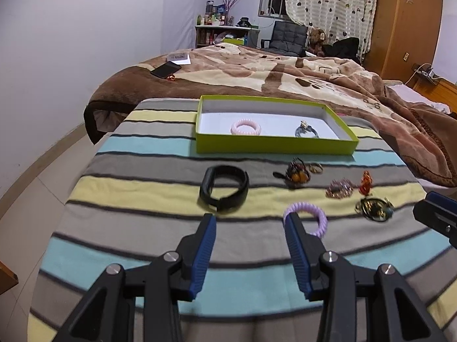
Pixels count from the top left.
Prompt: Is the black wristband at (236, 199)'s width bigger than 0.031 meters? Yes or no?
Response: yes

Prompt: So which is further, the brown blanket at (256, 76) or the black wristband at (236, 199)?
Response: brown blanket

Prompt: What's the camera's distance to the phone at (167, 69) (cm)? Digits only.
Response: 76.1

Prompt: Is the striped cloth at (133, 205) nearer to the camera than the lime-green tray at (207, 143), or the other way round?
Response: striped cloth

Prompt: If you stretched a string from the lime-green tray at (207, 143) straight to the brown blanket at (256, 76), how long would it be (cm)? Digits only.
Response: 68.5

